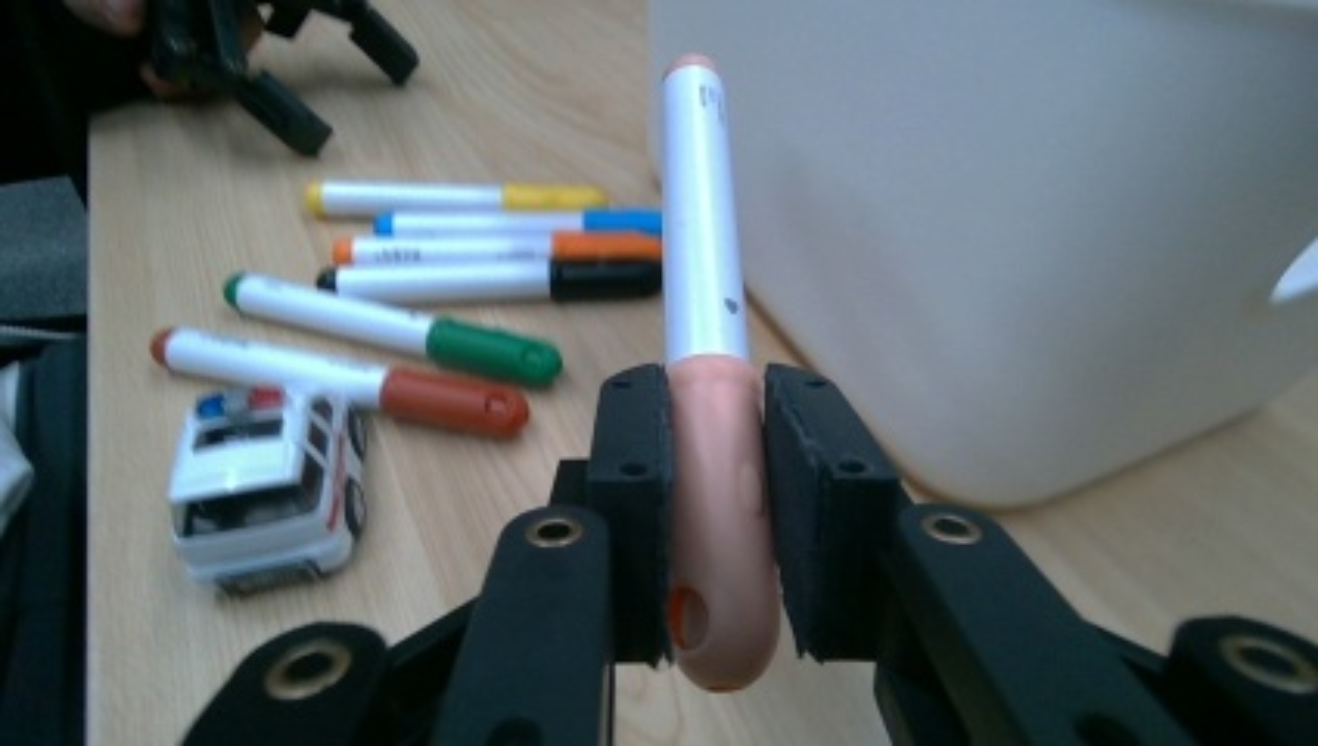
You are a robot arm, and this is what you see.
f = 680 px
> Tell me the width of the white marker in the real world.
About 0.014 m.
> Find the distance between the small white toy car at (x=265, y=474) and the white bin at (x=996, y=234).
About 0.180 m.
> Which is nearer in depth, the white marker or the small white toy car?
The white marker.
